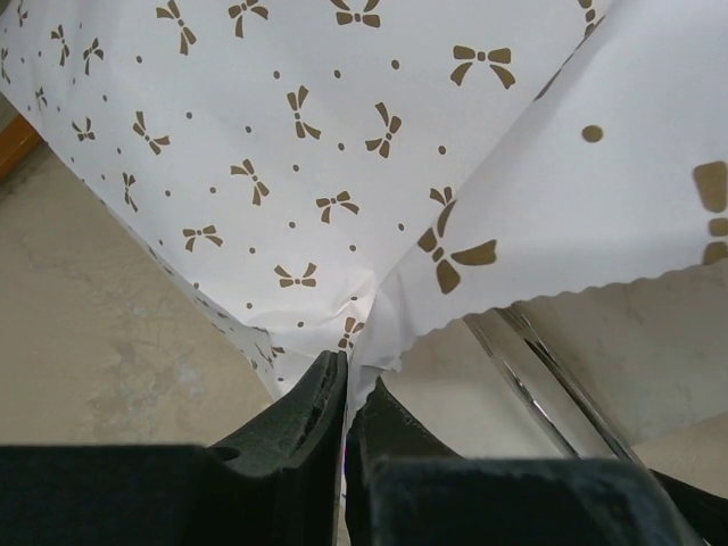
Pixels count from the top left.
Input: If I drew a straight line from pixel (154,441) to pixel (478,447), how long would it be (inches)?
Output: ~9.6 inches
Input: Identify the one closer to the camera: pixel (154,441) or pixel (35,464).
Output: pixel (35,464)
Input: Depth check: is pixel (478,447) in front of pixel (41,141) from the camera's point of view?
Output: yes
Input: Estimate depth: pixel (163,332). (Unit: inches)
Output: ~14.4 inches
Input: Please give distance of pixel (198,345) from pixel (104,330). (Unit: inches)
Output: ~3.0 inches
